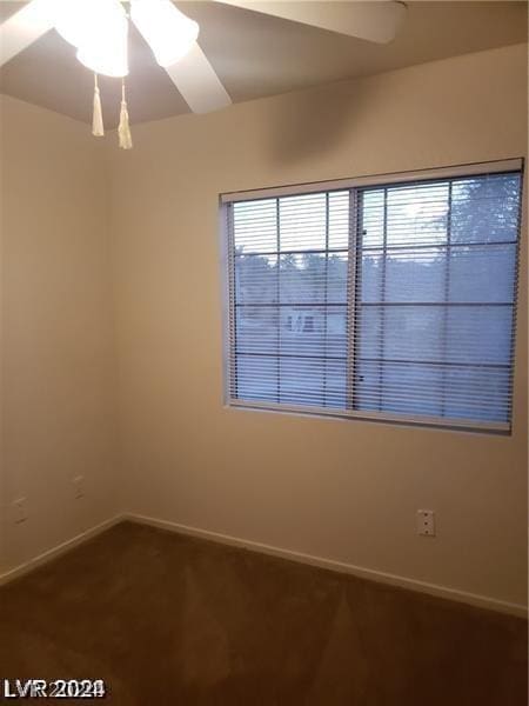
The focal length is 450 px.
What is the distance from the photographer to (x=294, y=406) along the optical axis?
249 cm

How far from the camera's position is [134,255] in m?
2.78

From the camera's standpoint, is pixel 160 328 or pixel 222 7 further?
pixel 160 328

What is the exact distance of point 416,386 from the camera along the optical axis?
222cm

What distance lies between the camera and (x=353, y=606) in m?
2.13

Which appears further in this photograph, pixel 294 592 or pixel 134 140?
pixel 134 140

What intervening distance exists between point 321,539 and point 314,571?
0.53 feet

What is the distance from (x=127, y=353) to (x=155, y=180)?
1.06 m

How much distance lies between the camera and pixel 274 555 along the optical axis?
8.38 ft

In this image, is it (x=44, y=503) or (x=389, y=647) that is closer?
(x=389, y=647)

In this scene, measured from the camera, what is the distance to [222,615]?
2076 millimetres

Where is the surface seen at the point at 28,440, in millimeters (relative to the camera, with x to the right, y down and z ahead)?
(-1259, 468, 2430)

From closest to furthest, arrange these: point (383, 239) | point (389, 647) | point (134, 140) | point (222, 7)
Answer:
1. point (222, 7)
2. point (389, 647)
3. point (383, 239)
4. point (134, 140)

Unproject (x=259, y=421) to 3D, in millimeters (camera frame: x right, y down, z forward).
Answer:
(-30, 385, 2545)

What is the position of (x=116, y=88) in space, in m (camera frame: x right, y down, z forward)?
(-0.71, -1.27, 2.19)

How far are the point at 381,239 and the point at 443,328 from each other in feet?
1.73

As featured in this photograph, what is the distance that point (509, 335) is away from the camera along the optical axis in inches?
79.7

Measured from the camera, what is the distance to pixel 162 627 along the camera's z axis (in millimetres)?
2010

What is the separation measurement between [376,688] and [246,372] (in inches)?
61.6

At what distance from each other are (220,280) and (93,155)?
1.09 m

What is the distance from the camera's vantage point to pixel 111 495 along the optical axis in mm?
2959

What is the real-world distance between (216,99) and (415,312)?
4.18ft

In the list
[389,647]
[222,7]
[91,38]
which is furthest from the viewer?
[389,647]
